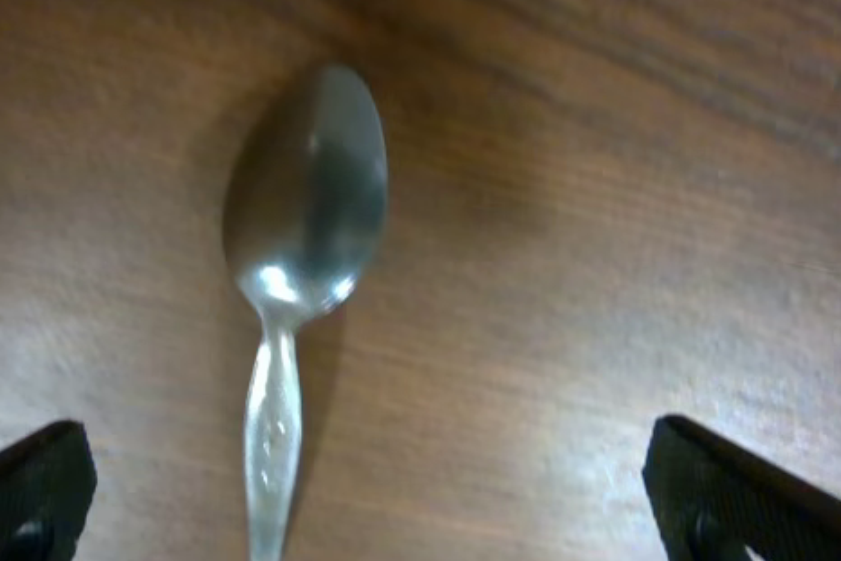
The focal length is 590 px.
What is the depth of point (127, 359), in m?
0.13
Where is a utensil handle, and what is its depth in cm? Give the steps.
Pixel: (273, 421)
Edges: (244, 446), (300, 446)
Size in pixels = 300 - 244 = 56 px
True size ≈ 1.2 cm
Distance from the camera = focal length × true size / size in pixels = 590 × 1.2 / 56 = 12.6 cm
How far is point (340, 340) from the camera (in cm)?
12.4
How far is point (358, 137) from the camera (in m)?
0.10
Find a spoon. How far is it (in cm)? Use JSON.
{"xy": [305, 204], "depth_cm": 9.9}
